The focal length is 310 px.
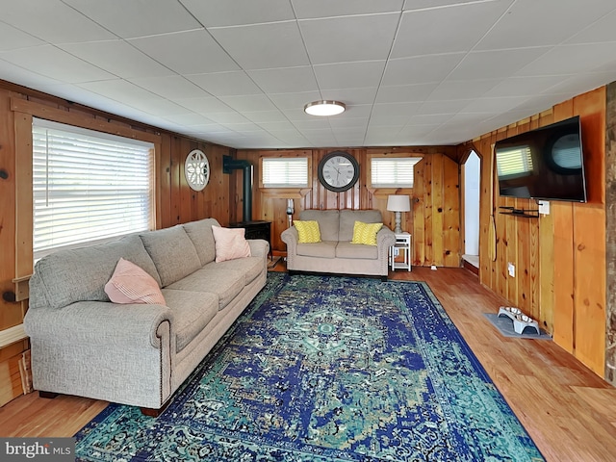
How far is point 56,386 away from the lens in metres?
2.00

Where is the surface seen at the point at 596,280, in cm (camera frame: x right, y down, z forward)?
(216, 37, 235)

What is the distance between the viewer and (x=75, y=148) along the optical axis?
2.76m

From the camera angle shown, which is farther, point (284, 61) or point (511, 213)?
point (511, 213)

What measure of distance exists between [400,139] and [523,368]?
3363 millimetres

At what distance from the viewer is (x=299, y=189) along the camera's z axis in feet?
19.5

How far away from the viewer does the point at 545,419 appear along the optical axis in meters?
1.86

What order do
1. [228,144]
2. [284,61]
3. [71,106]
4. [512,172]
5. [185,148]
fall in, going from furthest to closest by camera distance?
[228,144] → [185,148] → [512,172] → [71,106] → [284,61]

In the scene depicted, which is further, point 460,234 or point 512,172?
point 460,234

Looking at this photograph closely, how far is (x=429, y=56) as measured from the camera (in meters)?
1.78

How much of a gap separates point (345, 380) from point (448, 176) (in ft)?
14.4

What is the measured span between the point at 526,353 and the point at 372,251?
2373mm

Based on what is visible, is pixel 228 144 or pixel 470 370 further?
pixel 228 144

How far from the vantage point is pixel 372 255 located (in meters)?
4.72

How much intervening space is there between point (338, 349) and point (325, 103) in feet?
6.93

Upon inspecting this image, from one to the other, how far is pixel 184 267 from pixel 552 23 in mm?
3254

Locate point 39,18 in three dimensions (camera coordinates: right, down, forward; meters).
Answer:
(-1.17, -0.93, 1.37)

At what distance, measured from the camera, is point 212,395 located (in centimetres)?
209

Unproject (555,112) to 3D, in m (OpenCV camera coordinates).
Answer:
(2.23, -1.07, 2.83)

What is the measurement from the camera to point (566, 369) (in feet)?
7.88

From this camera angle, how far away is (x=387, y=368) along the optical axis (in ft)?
7.89

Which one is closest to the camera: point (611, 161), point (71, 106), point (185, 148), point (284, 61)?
point (284, 61)

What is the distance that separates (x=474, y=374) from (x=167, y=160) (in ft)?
13.1
